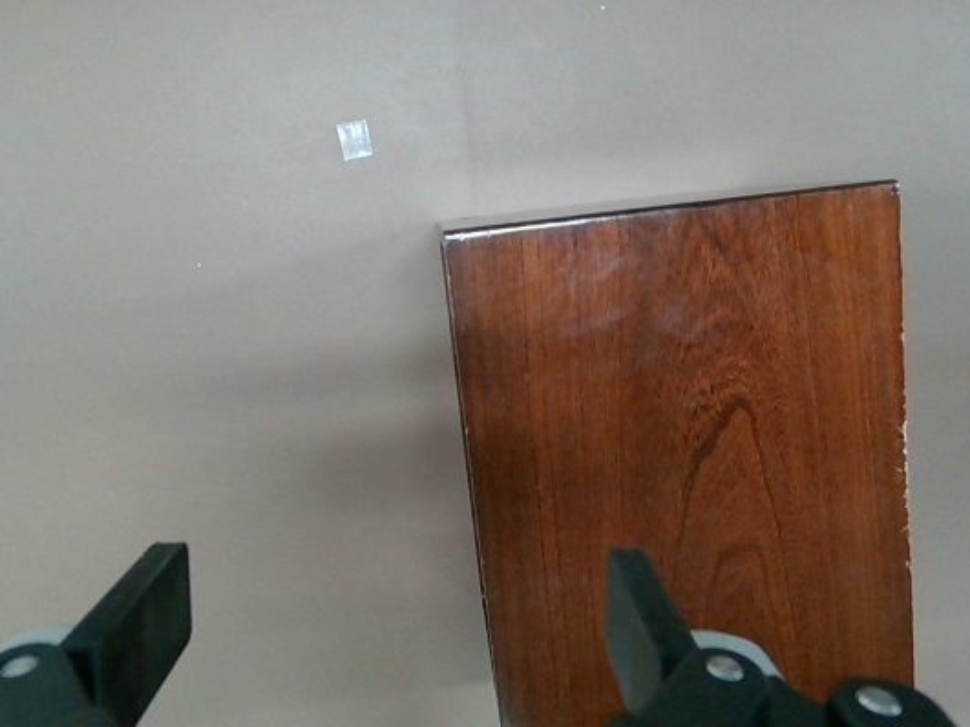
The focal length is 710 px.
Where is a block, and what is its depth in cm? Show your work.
Location: (680, 369)
Edges: (470, 479), (903, 436)
Apparent size = √((903 - 470)² + (479 - 436)²) = 435 px
True size ≈ 25.4 cm
Depth = focal length × true size / apparent size = 710 × 25.4 / 435 = 41.5 cm
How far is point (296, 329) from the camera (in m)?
0.597
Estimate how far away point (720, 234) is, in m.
0.390
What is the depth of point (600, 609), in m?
0.415
